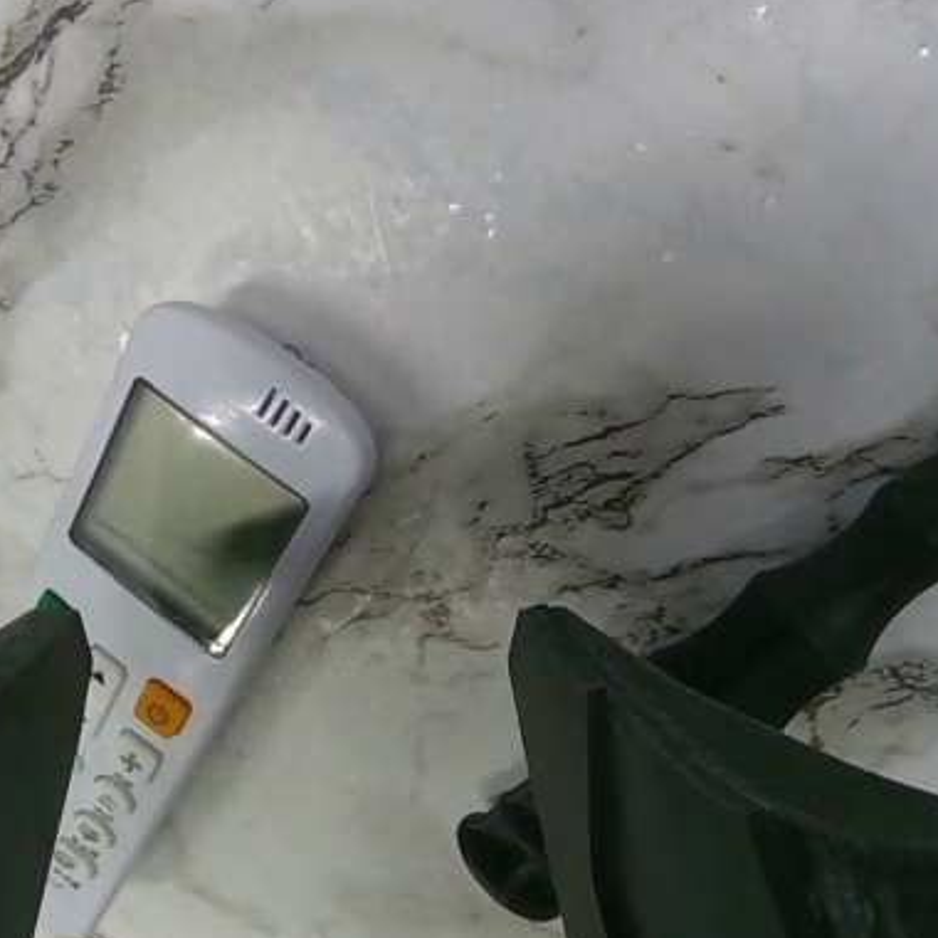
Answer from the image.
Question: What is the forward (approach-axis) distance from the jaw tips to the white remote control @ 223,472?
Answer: 1.0 in ahead.

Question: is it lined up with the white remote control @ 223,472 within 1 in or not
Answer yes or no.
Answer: Yes

